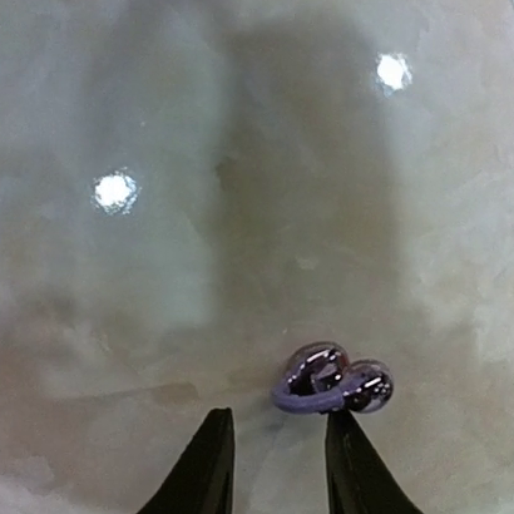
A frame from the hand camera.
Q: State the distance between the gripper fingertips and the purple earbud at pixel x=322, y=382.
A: 1.9 centimeters
